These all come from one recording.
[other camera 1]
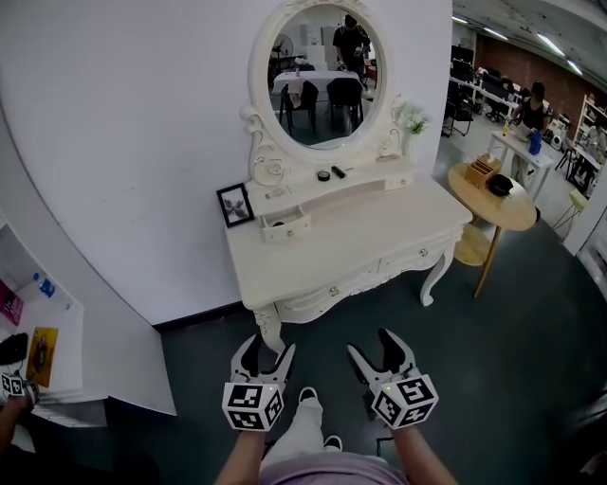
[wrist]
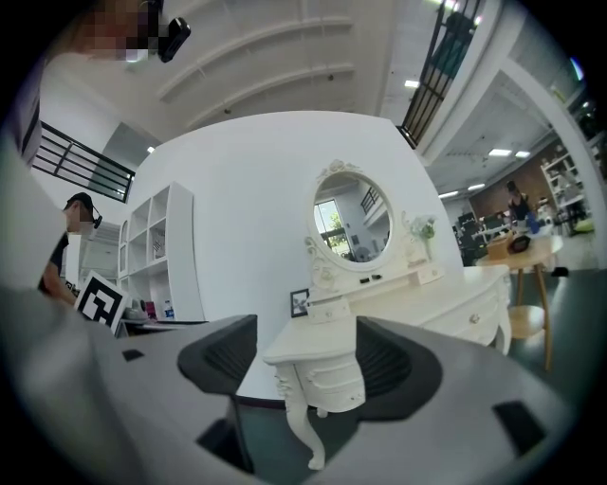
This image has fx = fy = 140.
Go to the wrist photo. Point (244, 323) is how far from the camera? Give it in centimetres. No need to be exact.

8 cm

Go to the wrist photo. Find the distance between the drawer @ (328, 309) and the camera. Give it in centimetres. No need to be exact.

53 cm

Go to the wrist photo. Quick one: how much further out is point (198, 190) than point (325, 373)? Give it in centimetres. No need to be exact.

76 cm

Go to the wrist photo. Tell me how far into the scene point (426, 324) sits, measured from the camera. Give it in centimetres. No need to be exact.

30 cm

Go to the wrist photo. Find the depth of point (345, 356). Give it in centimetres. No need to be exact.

31 cm

